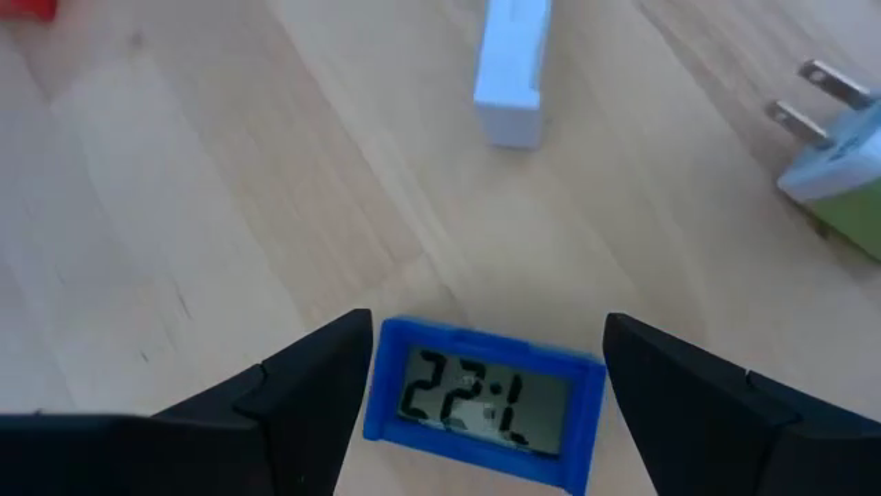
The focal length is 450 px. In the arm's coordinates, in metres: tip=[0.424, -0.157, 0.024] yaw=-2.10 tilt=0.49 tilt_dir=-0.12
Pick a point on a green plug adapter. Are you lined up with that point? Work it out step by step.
Green plug adapter: pixel (840, 152)
Where the gripper would land: (496, 323)
Gap right in the picture ≈ 0.082 m
Gap up in the picture ≈ 0.041 m
Picture right, in the arm's axes = (cos(yaw), sin(yaw)) = (cos(-2.10), sin(-2.10)) = (-0.505, -0.863)
Picture up, in the arm's axes = (-sin(yaw), cos(yaw)) = (0.863, -0.505)
Move = gap right * picture right + gap up * picture up = 0.082 * (-0.505, -0.863) + 0.041 * (0.863, -0.505) = (-0.006, -0.091) m
New position = tip + move = (0.424, -0.157) + (-0.006, -0.091) = (0.418, -0.248) m
Length of the move = sqrt((-0.006)^2 + (-0.091)^2) = 0.091 m
Lined up (within 0.02 m)? 0.091 >= 0.02, so no
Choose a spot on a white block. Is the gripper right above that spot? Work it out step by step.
White block: pixel (512, 76)
Where the gripper would land: (496, 323)
Gap right in the picture ≈ 0.009 m
Gap up in the picture ≈ 0.061 m
Picture right, in the arm's axes = (cos(yaw), sin(yaw)) = (cos(-2.10), sin(-2.10)) = (-0.505, -0.863)
Picture up, in the arm's axes = (-sin(yaw), cos(yaw)) = (0.863, -0.505)
Move = gap right * picture right + gap up * picture up = 0.009 * (-0.505, -0.863) + 0.061 * (0.863, -0.505) = (0.048, -0.039) m
New position = tip + move = (0.424, -0.157) + (0.048, -0.039) = (0.472, -0.196) m
Length of the move = sqrt(0.048^2 + (-0.039)^2) = 0.062 m
Lined up (within 0.02 m)? 0.062 >= 0.02, so no
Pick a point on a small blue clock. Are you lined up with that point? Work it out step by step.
Small blue clock: pixel (481, 400)
Where the gripper would land: (496, 323)
Gap right in the picture ≈ -0.004 m
Gap up in the picture ≈ -0.021 m
Picture right, in the arm's axes = (cos(yaw), sin(yaw)) = (cos(-2.10), sin(-2.10)) = (-0.505, -0.863)
Picture up, in the arm's axes = (-sin(yaw), cos(yaw)) = (0.863, -0.505)
Move = gap right * picture right + gap up * picture up = -0.004 * (-0.505, -0.863) + (-0.021) * (0.863, -0.505) = (-0.016, 0.014) m
New position = tip + move = (0.424, -0.157) + (-0.016, 0.014) = (0.408, -0.143) m
Length of the move = sqrt((-0.016)^2 + 0.014^2) = 0.021 m
Lined up (within 0.02 m)? 0.021 >= 0.02, so no
